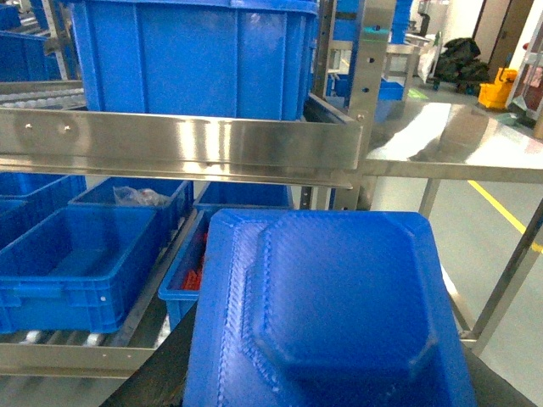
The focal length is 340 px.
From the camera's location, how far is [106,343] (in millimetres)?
832

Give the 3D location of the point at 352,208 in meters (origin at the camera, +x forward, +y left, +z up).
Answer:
(0.731, -0.158, 0.009)

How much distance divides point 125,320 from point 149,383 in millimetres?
917

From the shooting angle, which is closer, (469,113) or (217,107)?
(217,107)

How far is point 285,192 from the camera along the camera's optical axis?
142.7 cm

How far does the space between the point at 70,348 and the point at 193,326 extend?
86.4 cm

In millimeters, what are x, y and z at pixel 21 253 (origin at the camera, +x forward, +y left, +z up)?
(920, 690, -110)

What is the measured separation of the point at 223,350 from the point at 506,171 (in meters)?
0.904

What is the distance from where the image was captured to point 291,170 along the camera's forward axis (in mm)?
544

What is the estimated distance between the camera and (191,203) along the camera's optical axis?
1547 millimetres

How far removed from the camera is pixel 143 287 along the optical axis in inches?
39.46

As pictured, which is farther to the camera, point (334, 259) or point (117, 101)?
point (117, 101)

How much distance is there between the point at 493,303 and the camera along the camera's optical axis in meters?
1.014

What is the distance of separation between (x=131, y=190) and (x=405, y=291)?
145.2 cm

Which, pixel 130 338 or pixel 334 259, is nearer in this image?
pixel 334 259

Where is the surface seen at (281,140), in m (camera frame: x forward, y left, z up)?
(0.512, -0.004, 0.107)

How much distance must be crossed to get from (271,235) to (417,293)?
3.0 centimetres

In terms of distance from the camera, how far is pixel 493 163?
2.604 ft

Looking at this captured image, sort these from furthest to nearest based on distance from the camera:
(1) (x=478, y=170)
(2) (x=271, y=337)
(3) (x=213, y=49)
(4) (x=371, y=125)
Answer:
1. (1) (x=478, y=170)
2. (4) (x=371, y=125)
3. (3) (x=213, y=49)
4. (2) (x=271, y=337)

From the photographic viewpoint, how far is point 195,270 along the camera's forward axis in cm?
100.8

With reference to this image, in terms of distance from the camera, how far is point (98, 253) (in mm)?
1157

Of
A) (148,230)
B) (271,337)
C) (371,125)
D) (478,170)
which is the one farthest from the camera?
(148,230)

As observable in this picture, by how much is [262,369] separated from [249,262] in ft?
0.066
